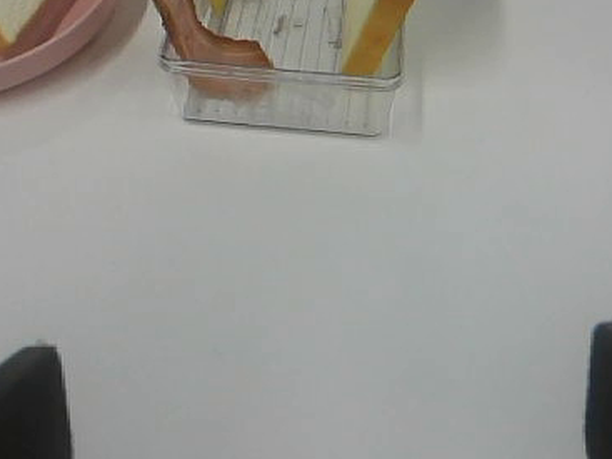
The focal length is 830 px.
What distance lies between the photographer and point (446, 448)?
1.184 ft

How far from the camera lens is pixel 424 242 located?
1.390 feet

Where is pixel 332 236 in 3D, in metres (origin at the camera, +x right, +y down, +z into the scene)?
(0.014, 0.003, 0.426)

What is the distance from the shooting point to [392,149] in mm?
462

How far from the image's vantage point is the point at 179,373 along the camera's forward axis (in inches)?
14.99

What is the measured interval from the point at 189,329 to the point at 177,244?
0.162 ft

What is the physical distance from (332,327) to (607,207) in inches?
6.40

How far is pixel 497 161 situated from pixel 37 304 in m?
0.250

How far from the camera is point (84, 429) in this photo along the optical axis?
36.5 centimetres

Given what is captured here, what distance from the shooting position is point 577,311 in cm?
40.1

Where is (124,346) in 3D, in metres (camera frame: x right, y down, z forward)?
(-0.083, 0.053, 0.389)

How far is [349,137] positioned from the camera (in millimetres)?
467

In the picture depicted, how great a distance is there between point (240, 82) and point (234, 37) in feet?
0.270

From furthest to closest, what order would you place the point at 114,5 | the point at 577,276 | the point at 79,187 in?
the point at 114,5 > the point at 79,187 > the point at 577,276

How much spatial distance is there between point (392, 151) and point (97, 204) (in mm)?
162

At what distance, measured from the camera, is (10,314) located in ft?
1.308

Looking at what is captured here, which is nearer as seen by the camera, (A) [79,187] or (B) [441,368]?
(B) [441,368]

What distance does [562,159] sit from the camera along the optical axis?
458 millimetres

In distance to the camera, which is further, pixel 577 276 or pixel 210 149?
pixel 210 149

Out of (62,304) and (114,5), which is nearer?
(62,304)

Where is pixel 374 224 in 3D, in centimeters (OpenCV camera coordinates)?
(3.5, -0.3, 43.1)

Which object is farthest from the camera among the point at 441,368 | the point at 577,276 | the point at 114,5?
the point at 114,5

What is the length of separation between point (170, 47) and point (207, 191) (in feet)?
0.266
